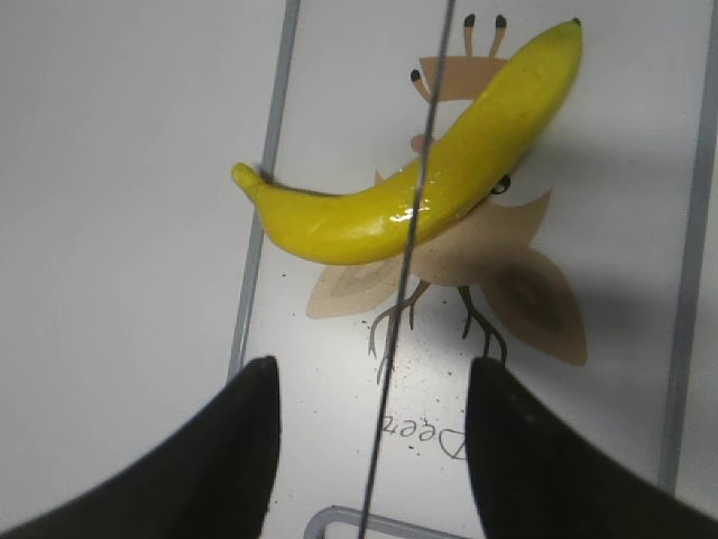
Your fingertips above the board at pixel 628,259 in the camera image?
no
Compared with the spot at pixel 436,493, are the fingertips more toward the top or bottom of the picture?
top
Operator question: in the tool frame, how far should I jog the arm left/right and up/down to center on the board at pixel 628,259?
right 123 mm; down 23 mm
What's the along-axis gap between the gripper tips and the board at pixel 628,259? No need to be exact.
144 mm
